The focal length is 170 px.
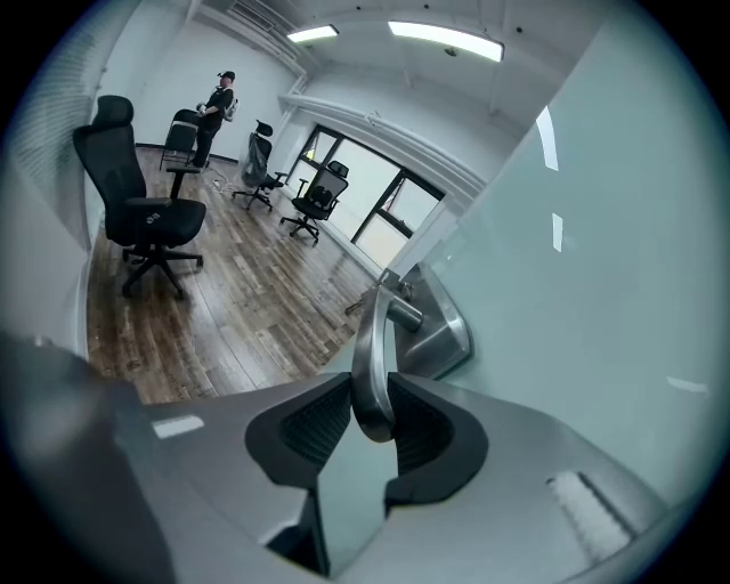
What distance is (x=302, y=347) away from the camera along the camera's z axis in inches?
45.58

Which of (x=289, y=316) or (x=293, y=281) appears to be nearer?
(x=289, y=316)

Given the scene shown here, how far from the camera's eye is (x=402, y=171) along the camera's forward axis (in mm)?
2456

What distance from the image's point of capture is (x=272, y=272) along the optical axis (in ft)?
4.90

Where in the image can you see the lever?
(371,371)

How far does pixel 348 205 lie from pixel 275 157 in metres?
2.18

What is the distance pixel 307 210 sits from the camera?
2.06 meters

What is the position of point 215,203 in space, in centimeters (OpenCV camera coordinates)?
(-188.7, -104.1, 159.0)

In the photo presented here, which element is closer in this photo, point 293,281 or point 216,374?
point 216,374

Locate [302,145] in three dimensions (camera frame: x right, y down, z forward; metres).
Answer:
(-1.418, -3.120, 3.011)

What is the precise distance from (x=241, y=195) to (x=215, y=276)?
181.6cm

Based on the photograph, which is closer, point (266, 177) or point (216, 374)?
point (216, 374)

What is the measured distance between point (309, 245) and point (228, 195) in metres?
1.43

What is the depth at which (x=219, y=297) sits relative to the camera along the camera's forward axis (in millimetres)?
995

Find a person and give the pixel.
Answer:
(216,107)

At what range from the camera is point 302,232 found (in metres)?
2.46

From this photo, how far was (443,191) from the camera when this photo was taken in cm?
223.5

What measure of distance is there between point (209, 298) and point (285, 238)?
1.30 metres

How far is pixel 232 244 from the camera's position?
1387 millimetres
